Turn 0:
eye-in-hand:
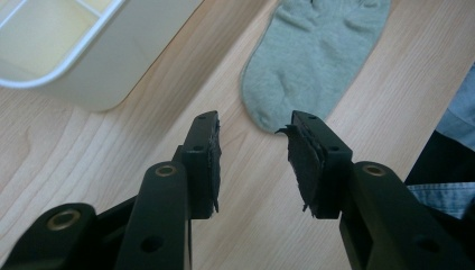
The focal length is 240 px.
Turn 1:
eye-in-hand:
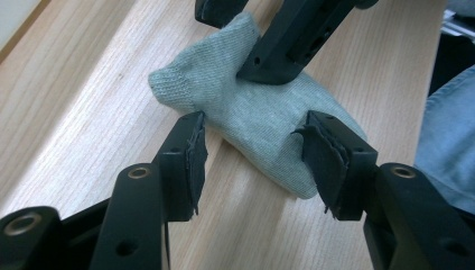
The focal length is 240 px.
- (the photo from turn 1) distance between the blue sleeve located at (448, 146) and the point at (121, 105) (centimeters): 23.2
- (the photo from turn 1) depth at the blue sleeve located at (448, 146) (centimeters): 18.6
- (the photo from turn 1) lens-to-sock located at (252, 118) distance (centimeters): 11.4
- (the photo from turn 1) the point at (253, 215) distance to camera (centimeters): 11.5
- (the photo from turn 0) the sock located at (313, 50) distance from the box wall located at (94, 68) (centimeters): 15.7
